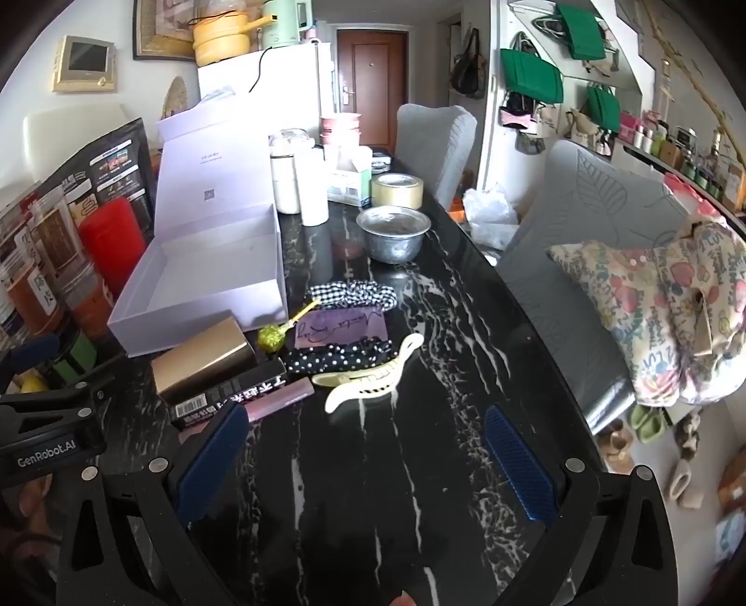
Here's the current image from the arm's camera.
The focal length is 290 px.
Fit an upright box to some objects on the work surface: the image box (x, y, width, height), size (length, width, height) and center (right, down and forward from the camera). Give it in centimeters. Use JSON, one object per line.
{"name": "black polka dot scrunchie", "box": [281, 337, 117, 38], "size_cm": [9.7, 2.1, 3.0], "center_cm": [-3.0, 5.4, 24.9]}
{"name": "black white checkered scrunchie", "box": [308, 281, 89, 30], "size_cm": [8.8, 1.9, 3.8], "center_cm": [-2.0, -0.2, 30.6]}

